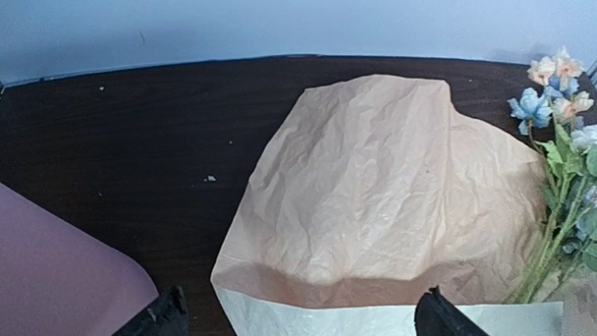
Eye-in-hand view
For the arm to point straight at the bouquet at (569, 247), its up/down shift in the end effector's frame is 5.6 inches down.
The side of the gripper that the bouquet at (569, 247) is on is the right.
